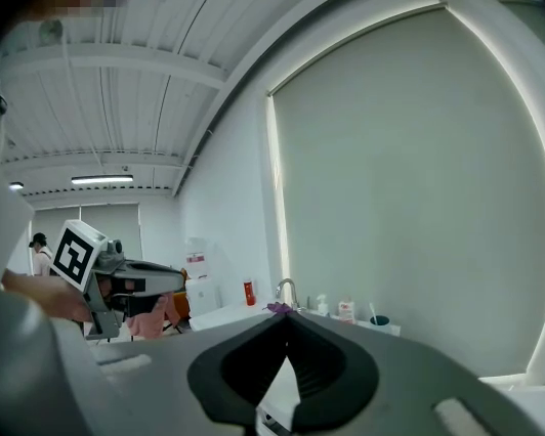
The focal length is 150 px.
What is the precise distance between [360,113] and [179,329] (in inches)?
120.91

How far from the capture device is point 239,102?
1.409 metres

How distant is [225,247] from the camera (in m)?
1.547

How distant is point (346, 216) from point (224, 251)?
1.252 metres

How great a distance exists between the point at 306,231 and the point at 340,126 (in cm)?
67.6

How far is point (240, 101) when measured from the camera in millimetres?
1390

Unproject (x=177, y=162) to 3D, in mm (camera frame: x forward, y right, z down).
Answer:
(2785, -1857, -1117)

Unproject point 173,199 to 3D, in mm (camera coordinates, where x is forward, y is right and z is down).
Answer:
(4176, -2868, -593)

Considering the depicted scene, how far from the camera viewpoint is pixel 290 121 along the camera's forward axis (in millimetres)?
1103

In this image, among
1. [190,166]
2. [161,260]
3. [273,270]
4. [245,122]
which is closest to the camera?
[273,270]

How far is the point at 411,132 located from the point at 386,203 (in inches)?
14.29

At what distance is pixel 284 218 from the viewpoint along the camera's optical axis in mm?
1131

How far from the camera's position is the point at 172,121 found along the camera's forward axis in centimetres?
184.6

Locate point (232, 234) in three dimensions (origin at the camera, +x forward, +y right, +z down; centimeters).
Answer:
(143.2, -38.0, 15.4)

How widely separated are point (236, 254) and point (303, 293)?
70.2cm

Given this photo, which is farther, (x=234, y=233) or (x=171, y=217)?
(x=171, y=217)

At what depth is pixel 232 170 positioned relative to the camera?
4.724 ft

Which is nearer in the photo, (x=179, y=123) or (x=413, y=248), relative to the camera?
(x=413, y=248)

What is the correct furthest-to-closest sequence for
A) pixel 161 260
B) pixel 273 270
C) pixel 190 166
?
1. pixel 161 260
2. pixel 190 166
3. pixel 273 270

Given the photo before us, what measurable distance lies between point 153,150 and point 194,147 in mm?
961

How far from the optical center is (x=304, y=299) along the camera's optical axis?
0.968m

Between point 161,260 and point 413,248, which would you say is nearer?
point 413,248

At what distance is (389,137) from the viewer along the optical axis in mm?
596
